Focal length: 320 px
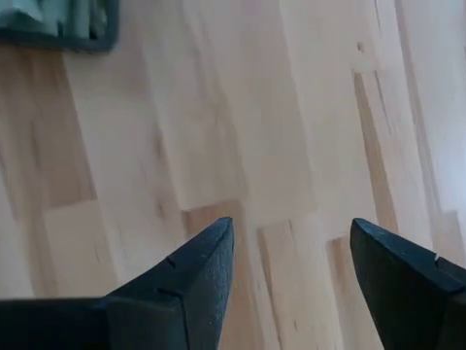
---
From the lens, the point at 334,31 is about 8 in away.
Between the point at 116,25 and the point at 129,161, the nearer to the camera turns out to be the point at 116,25.
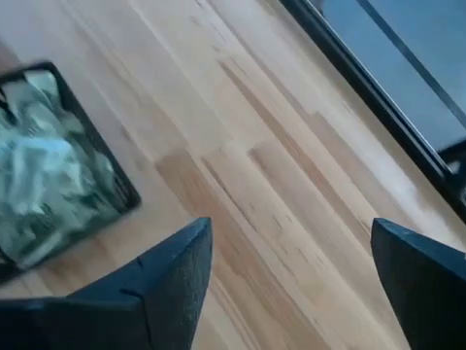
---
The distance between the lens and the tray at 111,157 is 11 in.
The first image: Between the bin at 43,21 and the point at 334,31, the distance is 7 in.
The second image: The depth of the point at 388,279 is 4 in.
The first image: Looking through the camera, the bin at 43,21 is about 6 in away.
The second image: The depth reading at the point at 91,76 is 14 in.
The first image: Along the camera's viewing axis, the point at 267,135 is 8 in out.
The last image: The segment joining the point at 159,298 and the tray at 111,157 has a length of 9 in.
